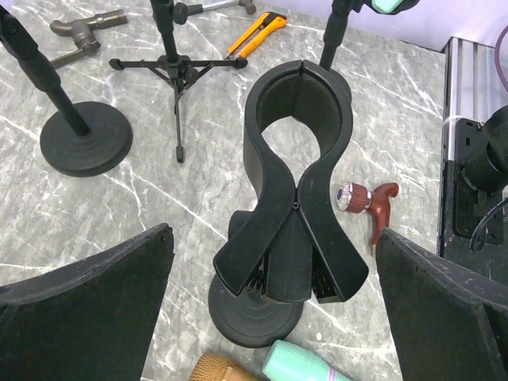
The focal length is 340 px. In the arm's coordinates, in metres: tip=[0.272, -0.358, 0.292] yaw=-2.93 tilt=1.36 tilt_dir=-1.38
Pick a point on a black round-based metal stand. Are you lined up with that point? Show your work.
Black round-based metal stand: at (82, 155)
Spot straight below the gripper: (274, 232)
Error right in the picture ~ -0.227 m
Error up in the picture ~ 0.180 m
Picture right, in the arm's axes = (cos(yaw), sin(yaw)) = (cos(-2.93), sin(-2.93)) = (-0.978, -0.210)
Picture up, in the arm's axes = (-sin(yaw), cos(yaw)) = (0.210, -0.978)
Move = error right * picture right + error up * picture up = -0.227 * (-0.978, -0.210) + 0.180 * (0.210, -0.978) = (0.260, -0.128) m
Goal = tip + move = (0.272, -0.358) + (0.260, -0.128) = (0.532, -0.486) m
Distance to move = sqrt(0.260**2 + (-0.128)**2) = 0.290 m
Lined up (within 0.02 m)? 0.290 >= 0.02, so no
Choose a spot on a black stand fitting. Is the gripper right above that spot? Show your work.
Black stand fitting: at (87, 132)
Spot straight below the gripper: (274, 232)
Error right in the picture ~ -0.228 m
Error up in the picture ~ 0.211 m
Picture right, in the arm's axes = (cos(yaw), sin(yaw)) = (cos(-2.93), sin(-2.93)) = (-0.978, -0.210)
Picture up, in the arm's axes = (-sin(yaw), cos(yaw)) = (0.210, -0.978)
Move = error right * picture right + error up * picture up = -0.228 * (-0.978, -0.210) + 0.211 * (0.210, -0.978) = (0.267, -0.158) m
Goal = tip + move = (0.272, -0.358) + (0.267, -0.158) = (0.539, -0.516) m
Distance to move = sqrt(0.267**2 + (-0.158)**2) = 0.310 m
Lined up (within 0.02 m)? 0.310 >= 0.02, so no
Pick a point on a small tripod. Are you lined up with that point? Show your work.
Small tripod: at (176, 63)
Spot straight below the gripper: (274, 232)
Error right in the picture ~ -0.120 m
Error up in the picture ~ 0.290 m
Picture right, in the arm's axes = (cos(yaw), sin(yaw)) = (cos(-2.93), sin(-2.93)) = (-0.978, -0.210)
Picture up, in the arm's axes = (-sin(yaw), cos(yaw)) = (0.210, -0.978)
Move = error right * picture right + error up * picture up = -0.120 * (-0.978, -0.210) + 0.290 * (0.210, -0.978) = (0.178, -0.258) m
Goal = tip + move = (0.272, -0.358) + (0.178, -0.258) = (0.450, -0.616) m
Distance to move = sqrt(0.178**2 + (-0.258)**2) = 0.313 m
Lined up (within 0.02 m)? 0.313 >= 0.02, so no
